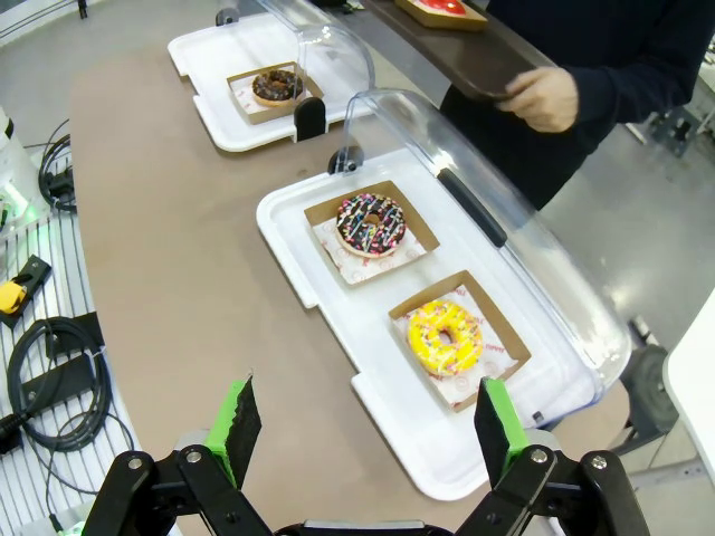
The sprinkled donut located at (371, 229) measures 9.1 cm across.
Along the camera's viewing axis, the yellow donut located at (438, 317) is 46.7 cm out.
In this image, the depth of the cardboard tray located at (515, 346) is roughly 47.9 cm.
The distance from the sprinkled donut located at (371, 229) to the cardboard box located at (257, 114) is 29.7 cm.
